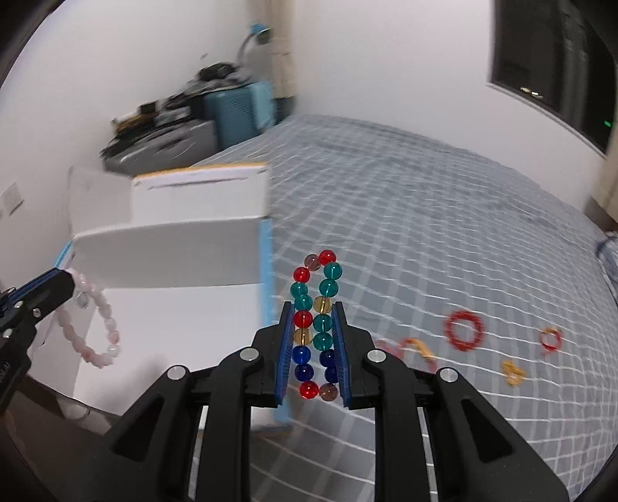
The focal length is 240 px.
What's the depth of pixel <386, 261> in this frame?
Answer: roughly 408 millimeters
Pick the nearer of pixel <415, 75> and pixel <338, 246>.
Answer: pixel <338, 246>
What's the z-distance of pixel <223, 118> from the camera?
Answer: roughly 818 millimeters
Compute the depth of pixel <499, 289> in camera coordinates.
Answer: roughly 366 millimeters
What's the range from the camera to pixel <125, 331>?
Answer: roughly 259 millimeters
Find out if pixel <273, 196> is farther than 370 millimeters from the camera
Answer: yes
What is the distance between pixel <415, 75> and pixel <386, 261>, measured point to point?
Answer: roughly 950 millimeters
